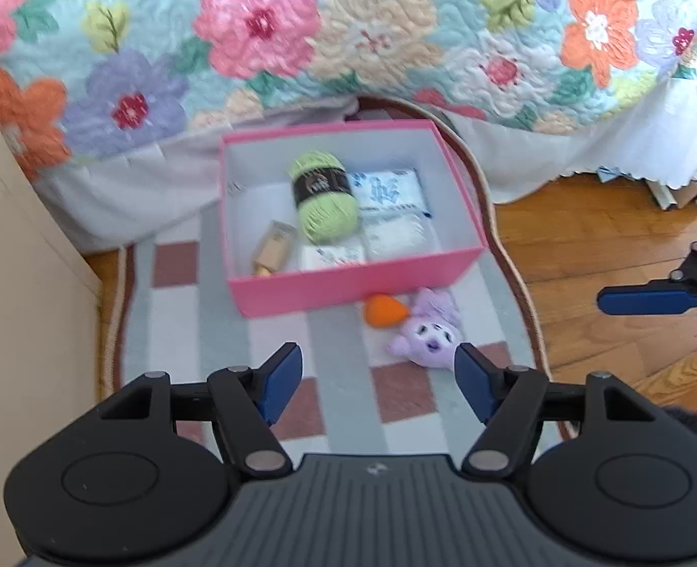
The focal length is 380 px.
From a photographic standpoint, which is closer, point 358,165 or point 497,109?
point 497,109

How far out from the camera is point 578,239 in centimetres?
59.8

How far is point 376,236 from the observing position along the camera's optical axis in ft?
1.661

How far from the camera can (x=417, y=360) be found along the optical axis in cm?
43.9

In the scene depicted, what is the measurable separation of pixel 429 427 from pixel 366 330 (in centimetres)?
14.1

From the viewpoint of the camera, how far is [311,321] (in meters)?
0.466

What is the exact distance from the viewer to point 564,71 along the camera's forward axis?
358 mm

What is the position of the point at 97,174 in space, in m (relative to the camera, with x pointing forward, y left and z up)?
(0.389, 0.320, 0.131)

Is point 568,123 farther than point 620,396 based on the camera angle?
Yes

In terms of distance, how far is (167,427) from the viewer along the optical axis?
0.227ft

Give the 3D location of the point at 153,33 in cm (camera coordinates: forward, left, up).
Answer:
(31.9, 22.7, 27.5)

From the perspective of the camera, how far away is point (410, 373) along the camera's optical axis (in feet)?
1.474

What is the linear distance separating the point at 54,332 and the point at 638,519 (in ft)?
1.486

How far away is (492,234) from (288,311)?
13.20 inches

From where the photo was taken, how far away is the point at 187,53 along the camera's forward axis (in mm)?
372

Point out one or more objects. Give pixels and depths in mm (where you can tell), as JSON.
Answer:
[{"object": "beige bottle", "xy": [273, 248], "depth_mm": 467}, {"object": "purple plush toy", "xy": [430, 337], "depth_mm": 432}, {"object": "checked rug", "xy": [279, 335]}, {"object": "pink box", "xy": [351, 284], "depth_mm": 424}, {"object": "floral quilt", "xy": [371, 24], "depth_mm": 344}, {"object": "green yarn ball", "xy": [326, 200], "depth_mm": 462}]

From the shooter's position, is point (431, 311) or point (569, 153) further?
point (569, 153)

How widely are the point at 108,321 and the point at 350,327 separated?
32.4 centimetres
